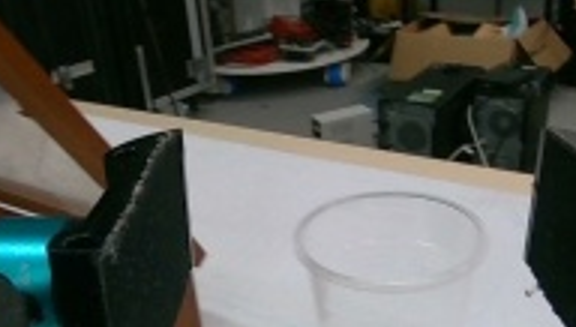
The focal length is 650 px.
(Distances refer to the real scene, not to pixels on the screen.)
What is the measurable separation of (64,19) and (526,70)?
4.557ft

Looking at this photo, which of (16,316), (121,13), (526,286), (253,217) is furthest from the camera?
(121,13)

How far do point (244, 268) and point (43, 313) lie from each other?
325 mm

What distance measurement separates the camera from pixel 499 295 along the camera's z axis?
1.160 ft

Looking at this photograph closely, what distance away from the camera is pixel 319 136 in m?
2.184

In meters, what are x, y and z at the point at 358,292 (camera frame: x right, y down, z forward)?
(0.023, 0.043, 0.211)

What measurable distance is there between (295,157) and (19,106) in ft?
1.077

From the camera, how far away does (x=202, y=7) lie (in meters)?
2.628

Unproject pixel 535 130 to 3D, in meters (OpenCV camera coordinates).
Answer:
(0.722, -0.094, 1.884)

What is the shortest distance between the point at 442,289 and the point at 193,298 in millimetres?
141

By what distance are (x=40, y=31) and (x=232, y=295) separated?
1.827m

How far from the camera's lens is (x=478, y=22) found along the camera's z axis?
9.285 feet

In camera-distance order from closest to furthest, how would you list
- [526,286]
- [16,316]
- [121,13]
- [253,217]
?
[16,316], [526,286], [253,217], [121,13]

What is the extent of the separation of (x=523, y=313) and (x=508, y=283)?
28 mm

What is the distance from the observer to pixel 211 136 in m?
0.657

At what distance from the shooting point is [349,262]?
0.867 feet

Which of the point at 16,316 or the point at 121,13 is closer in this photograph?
the point at 16,316

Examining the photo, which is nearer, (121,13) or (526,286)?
(526,286)

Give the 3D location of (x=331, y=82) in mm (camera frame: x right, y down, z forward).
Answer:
(207, -373, 3083)

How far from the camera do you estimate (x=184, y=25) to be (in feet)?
8.505

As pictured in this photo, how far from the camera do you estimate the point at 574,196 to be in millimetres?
96

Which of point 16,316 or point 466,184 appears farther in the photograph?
point 466,184

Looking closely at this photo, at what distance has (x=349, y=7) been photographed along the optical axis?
3.337m
